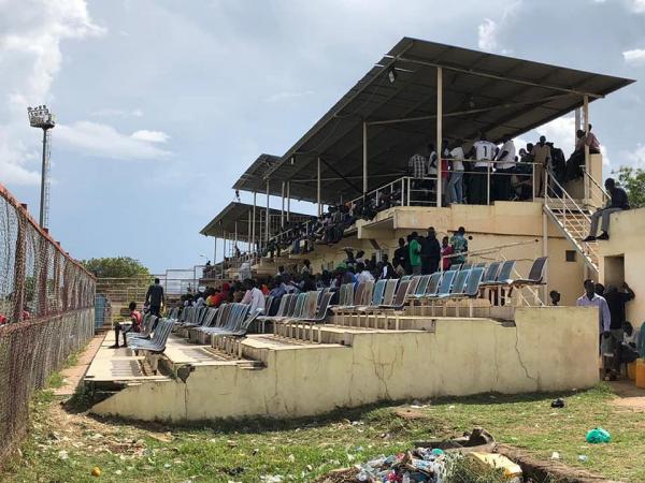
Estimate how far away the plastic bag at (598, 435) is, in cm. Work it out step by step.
Edges: (585, 437), (611, 435)
Physical size ≈ 24.3 cm
Size in pixels = √((611 - 585)² + (437 - 435)²) = 26 px
Focal length ≈ 690 px
Distance = focal length · physical size / size in pixels = 690 · 24.3 / 26 = 644.9 cm
